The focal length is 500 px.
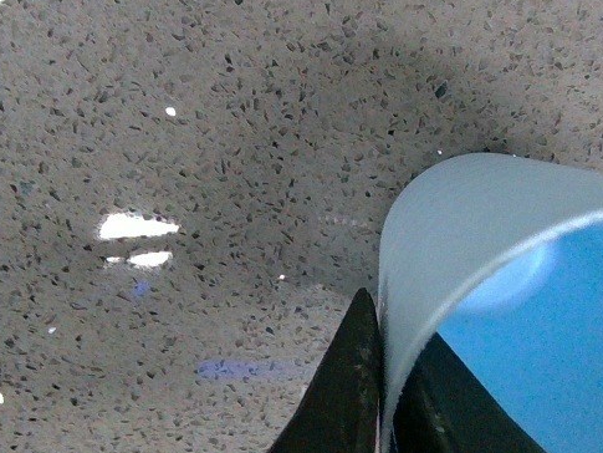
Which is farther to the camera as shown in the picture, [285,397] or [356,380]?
[285,397]

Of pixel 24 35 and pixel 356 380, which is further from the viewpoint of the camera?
pixel 24 35

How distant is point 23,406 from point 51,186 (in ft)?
0.21

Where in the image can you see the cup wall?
(468,237)

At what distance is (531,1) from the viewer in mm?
143

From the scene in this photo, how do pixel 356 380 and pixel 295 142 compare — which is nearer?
pixel 356 380

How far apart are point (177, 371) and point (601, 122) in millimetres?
154

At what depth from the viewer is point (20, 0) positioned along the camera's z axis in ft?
0.41

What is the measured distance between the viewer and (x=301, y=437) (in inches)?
2.49

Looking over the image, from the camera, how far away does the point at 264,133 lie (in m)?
0.14

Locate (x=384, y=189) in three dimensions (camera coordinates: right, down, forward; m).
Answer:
(0.025, -0.011, 0.148)

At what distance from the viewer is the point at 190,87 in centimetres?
13.5

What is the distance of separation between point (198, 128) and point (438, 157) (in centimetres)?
7.1

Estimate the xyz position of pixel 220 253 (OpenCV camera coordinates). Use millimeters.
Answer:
(-23, 8, 145)

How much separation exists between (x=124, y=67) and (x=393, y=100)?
74mm

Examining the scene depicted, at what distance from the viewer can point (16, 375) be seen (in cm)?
14.4

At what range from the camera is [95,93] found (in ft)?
0.43

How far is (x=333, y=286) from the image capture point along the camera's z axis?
0.15 metres
